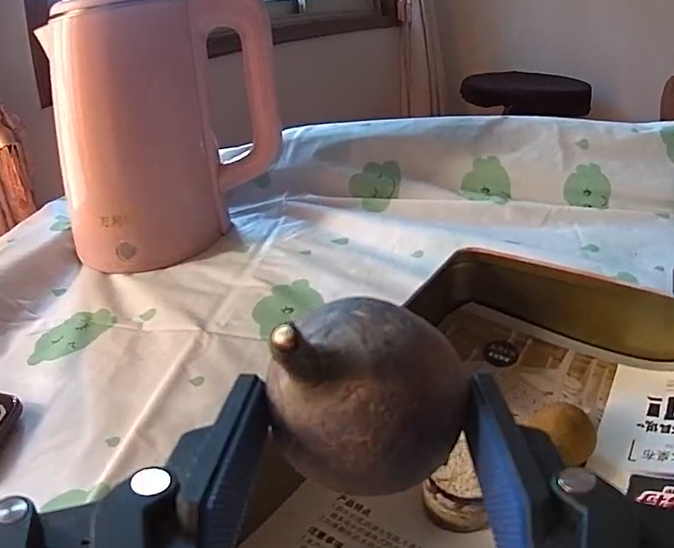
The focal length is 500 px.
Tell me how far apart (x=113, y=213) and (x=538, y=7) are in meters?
2.448

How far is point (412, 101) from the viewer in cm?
232.6

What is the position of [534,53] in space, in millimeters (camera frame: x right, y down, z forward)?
(995, -1118, 2198)

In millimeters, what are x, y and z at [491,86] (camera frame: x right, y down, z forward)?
(653, -799, 1931)

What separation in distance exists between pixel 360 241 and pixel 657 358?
0.748 feet

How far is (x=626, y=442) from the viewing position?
184 millimetres

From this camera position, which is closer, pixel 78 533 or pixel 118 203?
pixel 78 533

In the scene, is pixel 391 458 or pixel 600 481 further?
pixel 391 458

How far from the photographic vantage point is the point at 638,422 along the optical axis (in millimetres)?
191

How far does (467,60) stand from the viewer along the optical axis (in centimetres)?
238.3

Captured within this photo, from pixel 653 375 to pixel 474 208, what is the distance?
0.212 metres

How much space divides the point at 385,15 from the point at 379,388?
7.726 feet

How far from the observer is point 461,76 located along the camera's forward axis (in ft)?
8.000

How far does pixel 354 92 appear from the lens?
1.965 m

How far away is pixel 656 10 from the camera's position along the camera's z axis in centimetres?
176.8

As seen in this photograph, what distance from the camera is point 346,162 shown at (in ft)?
1.439

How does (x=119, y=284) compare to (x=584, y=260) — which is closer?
(x=584, y=260)

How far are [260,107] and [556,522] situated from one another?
0.367m

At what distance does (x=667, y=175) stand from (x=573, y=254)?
16.2cm

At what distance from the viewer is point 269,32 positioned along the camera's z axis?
1.163 ft

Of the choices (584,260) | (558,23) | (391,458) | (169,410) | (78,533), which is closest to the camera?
(78,533)

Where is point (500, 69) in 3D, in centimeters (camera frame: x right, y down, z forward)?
(84.3, -106.5, 232.2)

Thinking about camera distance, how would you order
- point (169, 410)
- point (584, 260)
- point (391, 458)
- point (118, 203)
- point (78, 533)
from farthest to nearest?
point (118, 203)
point (584, 260)
point (169, 410)
point (391, 458)
point (78, 533)
